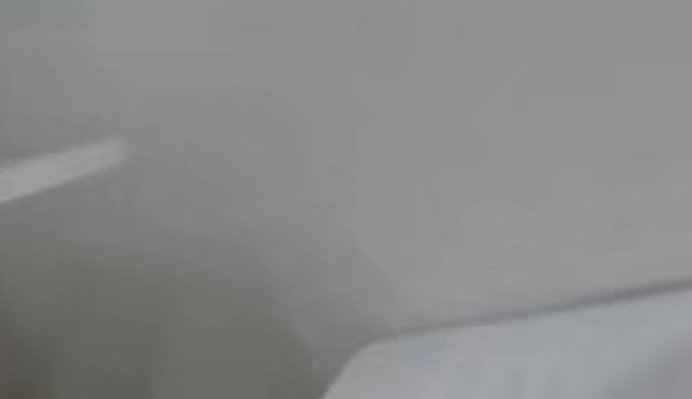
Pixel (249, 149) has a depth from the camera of 762mm.
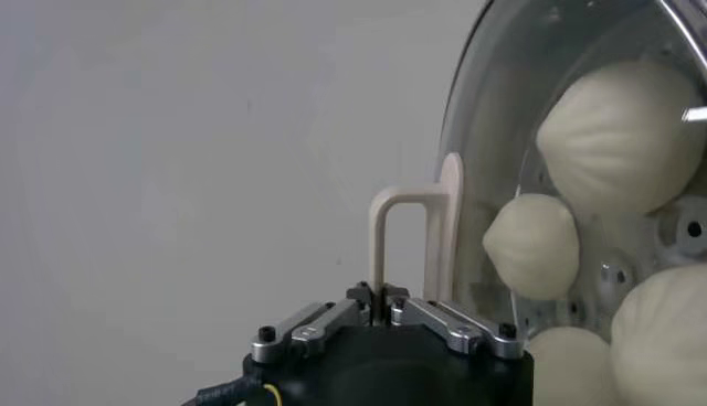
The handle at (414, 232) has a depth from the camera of 541mm.
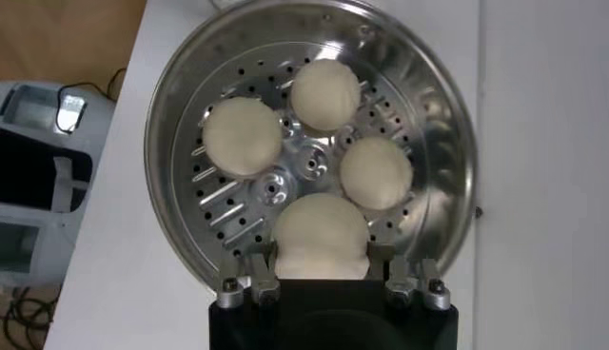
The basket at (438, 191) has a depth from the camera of 333mm.
